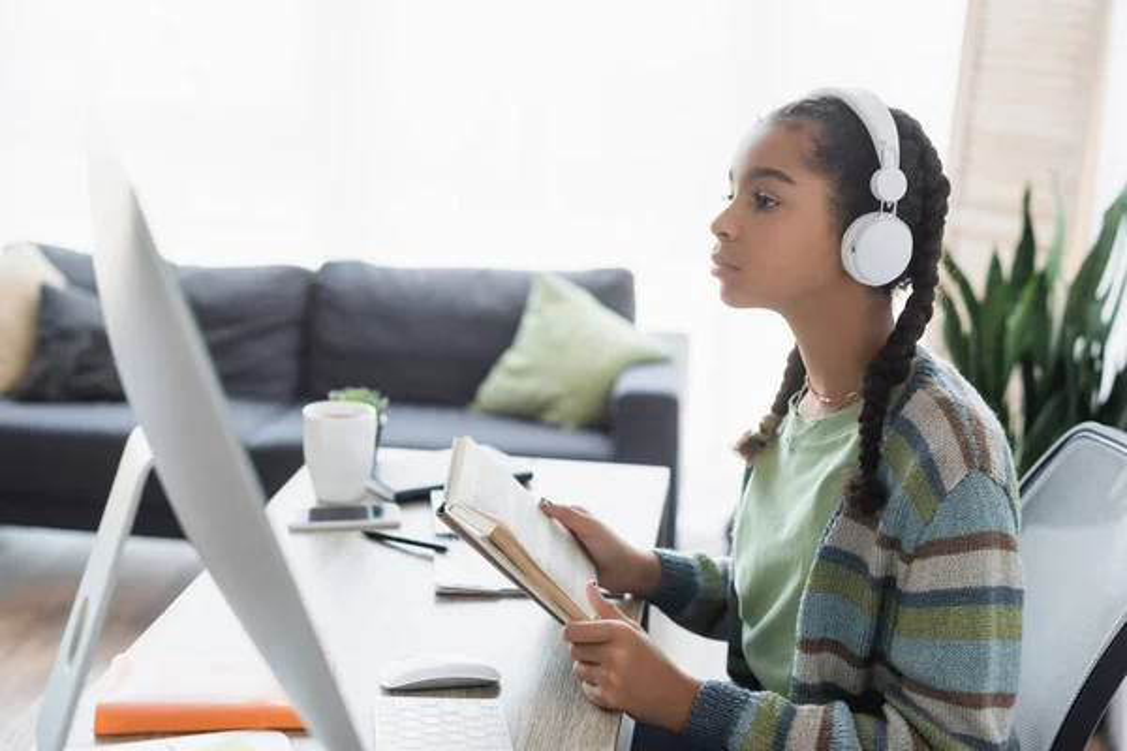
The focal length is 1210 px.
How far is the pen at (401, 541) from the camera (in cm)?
152.5
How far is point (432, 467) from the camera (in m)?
1.807
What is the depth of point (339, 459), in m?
1.680
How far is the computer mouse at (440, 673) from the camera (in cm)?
113.4
